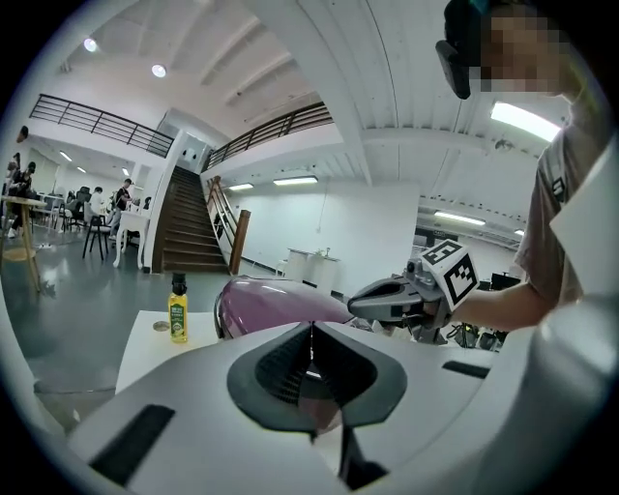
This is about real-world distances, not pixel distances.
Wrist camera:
Q: How far does point [320, 150] sit from point [422, 224]?
A: I get 11.7ft.
Q: Give me the range from the camera to point [357, 285].
A: Roughly 9.0ft from the viewpoint.
Q: What depth does the camera see point [396, 243] at?
A: Around 8.2ft.
Q: What's the distance from my viewpoint to point [220, 209]?
A: Maybe 11.2ft.
Q: Is it the case that point [320, 150] lies farther from the camera than point [422, 224]?
A: No
Q: Can you tell how far point [276, 224] is from the camera?
A: Estimated at 12.8ft.
Q: What distance is point [208, 173] from the camera at?
A: The camera is 13.3ft from point [208, 173].
Q: Between point [396, 243] and point [208, 173], what's the distance?
A: approx 19.0ft
